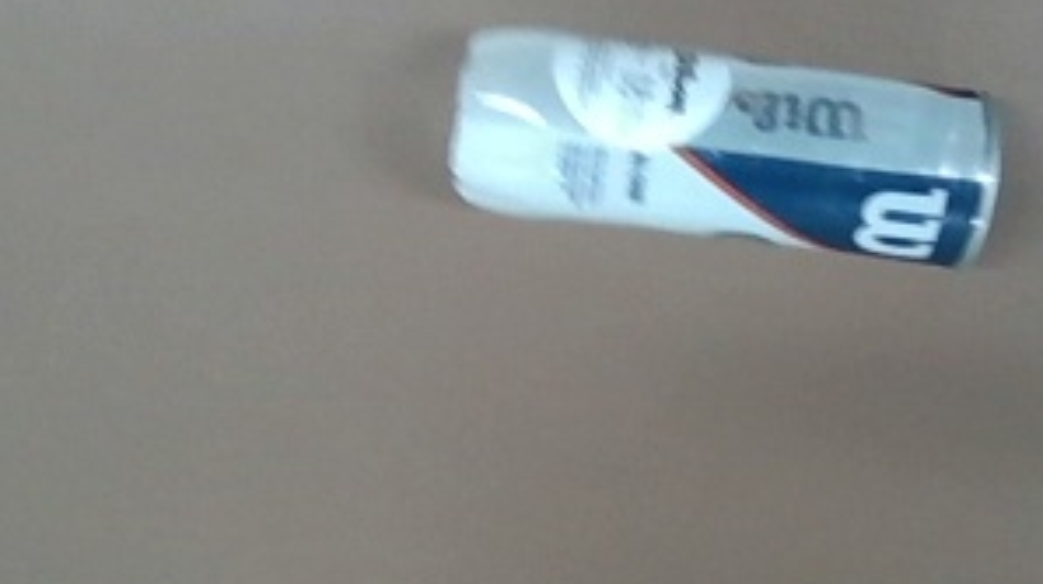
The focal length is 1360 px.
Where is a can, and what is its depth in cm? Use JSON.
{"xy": [575, 127], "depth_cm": 52.3}
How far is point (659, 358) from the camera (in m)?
0.613
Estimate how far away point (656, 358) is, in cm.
61.3
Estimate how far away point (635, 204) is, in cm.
53.3
